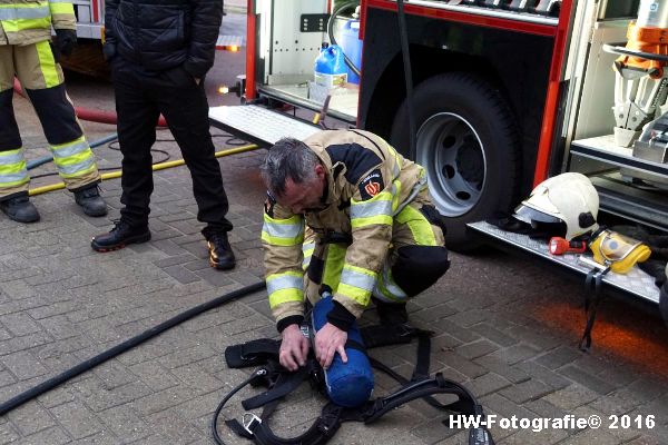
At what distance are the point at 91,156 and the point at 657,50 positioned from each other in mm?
3250

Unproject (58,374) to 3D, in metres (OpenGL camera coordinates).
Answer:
(-1.07, -0.59, -3.36)

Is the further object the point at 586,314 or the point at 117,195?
the point at 117,195

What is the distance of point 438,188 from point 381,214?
5.96 ft

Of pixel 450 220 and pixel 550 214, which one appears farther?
pixel 450 220

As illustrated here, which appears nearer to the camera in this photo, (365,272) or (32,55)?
(365,272)

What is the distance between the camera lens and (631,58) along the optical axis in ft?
12.6

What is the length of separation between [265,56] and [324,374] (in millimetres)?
3616

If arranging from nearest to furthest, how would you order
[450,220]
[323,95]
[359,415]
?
1. [359,415]
2. [450,220]
3. [323,95]

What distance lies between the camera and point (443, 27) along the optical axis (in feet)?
14.7

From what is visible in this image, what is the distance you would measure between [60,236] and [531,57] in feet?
8.83

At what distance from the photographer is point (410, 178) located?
362cm

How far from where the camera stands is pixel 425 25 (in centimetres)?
459

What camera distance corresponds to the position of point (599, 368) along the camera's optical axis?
364 cm

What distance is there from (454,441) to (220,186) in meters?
2.03

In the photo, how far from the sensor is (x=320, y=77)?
6.10m

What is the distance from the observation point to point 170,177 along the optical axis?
590 centimetres

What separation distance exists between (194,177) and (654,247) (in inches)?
89.3

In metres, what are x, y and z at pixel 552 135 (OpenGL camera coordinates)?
(1.03, 0.41, -4.05)

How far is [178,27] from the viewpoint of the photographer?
414cm

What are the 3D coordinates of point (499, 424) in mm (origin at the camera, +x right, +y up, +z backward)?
(609, -745, -3184)

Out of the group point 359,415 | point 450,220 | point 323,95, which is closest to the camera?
point 359,415

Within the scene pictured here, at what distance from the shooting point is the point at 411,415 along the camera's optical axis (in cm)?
318
